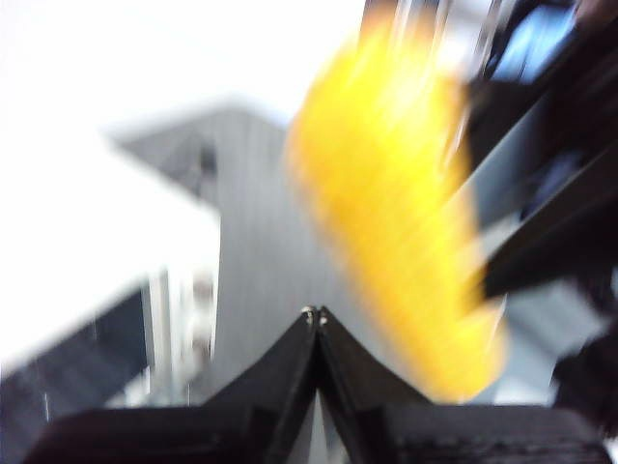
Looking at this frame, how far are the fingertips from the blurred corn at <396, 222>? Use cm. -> 4.0 cm
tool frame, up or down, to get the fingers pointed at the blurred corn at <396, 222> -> up
